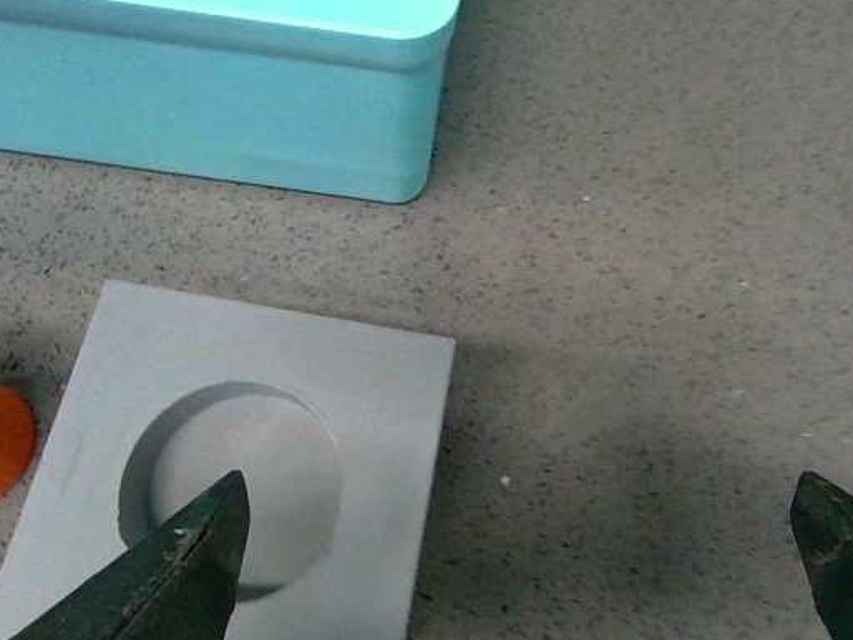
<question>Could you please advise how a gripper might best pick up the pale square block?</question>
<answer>Grip it by opposite sides.</answer>
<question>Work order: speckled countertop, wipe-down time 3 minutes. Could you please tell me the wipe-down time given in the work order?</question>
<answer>The wipe-down time given is 3 minutes.</answer>
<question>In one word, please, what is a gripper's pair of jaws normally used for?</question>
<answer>Grasping</answer>
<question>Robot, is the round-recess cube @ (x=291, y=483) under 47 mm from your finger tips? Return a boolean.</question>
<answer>false</answer>
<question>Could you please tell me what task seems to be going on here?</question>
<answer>A gripper with open jaws seems to be getting ready to handle an object on the speckled surface.</answer>
